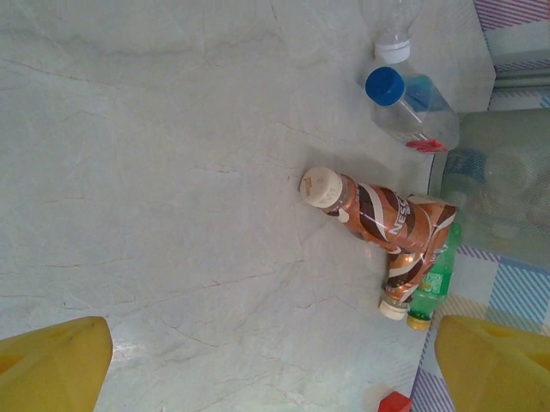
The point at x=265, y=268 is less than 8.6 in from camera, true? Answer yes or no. No
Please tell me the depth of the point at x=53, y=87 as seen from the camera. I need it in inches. Its depth is about 5.8 in.
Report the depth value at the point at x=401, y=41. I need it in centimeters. About 30.7 cm from the camera.
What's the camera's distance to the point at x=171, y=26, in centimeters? It's about 18.1 cm away.
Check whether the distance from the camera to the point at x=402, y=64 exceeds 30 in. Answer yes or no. No
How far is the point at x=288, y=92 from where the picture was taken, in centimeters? Approximately 25.5 cm.
